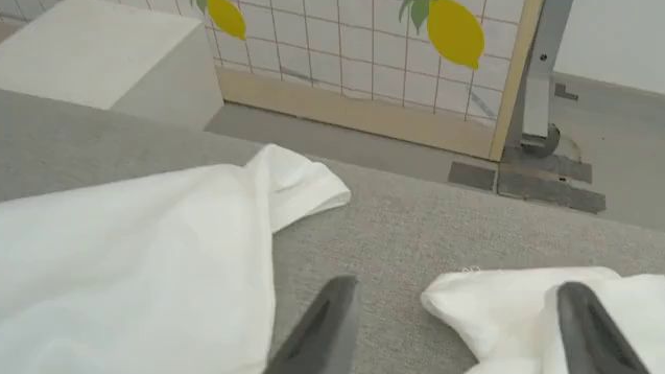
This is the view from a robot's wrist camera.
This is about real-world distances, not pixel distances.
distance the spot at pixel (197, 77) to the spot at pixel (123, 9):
14 cm
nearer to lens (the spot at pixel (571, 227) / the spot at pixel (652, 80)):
the spot at pixel (571, 227)
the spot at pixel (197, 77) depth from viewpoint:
86 cm
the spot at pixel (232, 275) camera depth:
22 cm
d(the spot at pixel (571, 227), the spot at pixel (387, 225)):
10 cm
